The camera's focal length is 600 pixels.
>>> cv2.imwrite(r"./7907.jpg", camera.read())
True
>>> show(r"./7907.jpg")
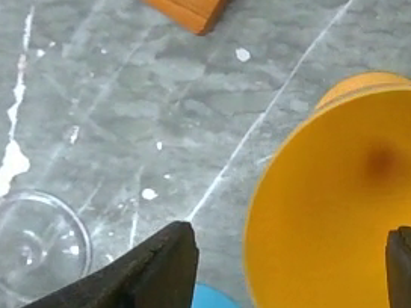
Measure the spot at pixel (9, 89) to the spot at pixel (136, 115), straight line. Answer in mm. 73
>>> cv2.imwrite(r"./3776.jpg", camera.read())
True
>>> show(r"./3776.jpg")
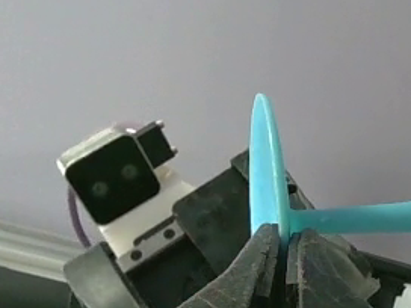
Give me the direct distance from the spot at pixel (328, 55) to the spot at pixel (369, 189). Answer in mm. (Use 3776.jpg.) 176
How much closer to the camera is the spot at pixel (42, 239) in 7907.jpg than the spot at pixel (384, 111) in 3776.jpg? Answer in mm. 260
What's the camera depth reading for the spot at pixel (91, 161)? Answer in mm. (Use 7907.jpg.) 348
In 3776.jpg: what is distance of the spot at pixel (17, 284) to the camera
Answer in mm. 966
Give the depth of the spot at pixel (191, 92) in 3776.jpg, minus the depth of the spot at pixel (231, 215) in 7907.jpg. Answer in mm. 320
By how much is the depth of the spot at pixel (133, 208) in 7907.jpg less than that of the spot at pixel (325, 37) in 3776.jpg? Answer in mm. 248
